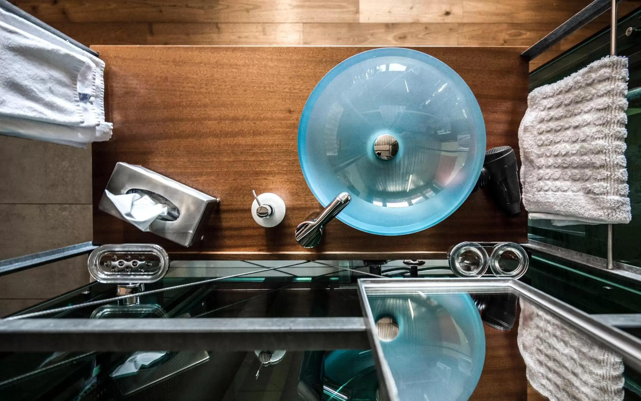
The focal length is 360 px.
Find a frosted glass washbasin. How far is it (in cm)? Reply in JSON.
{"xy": [391, 140], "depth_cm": 72.6}
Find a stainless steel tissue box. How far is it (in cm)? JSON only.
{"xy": [167, 192], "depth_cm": 89.7}
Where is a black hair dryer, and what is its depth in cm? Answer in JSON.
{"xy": [502, 178], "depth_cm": 90.5}
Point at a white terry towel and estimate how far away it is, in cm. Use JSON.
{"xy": [577, 147], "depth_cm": 79.6}
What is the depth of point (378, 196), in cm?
76.4
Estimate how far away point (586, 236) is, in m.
0.904
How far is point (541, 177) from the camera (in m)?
0.892
